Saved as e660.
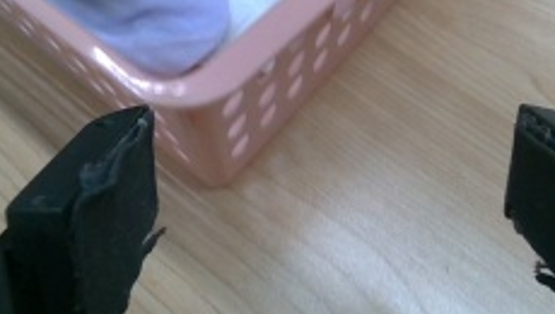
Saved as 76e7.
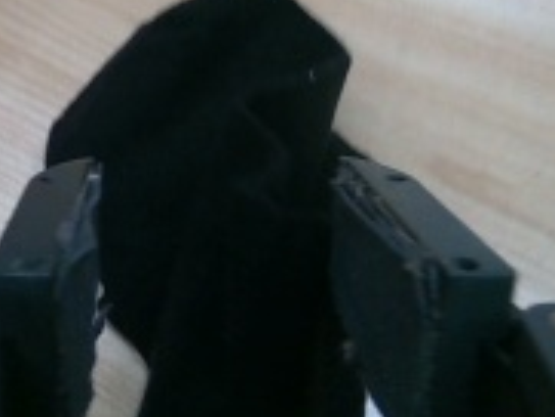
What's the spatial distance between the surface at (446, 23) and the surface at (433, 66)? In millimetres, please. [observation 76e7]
approx. 15 millimeters
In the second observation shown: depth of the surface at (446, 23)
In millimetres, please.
approx. 201 millimeters
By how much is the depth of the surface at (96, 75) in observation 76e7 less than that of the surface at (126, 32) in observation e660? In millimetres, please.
36 millimeters
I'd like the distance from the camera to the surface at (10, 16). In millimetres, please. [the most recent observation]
approx. 189 millimeters
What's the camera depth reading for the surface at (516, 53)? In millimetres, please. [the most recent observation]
approx. 200 millimeters
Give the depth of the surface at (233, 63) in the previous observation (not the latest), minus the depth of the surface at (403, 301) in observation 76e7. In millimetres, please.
42 millimeters
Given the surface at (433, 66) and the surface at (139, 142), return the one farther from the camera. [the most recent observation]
the surface at (433, 66)
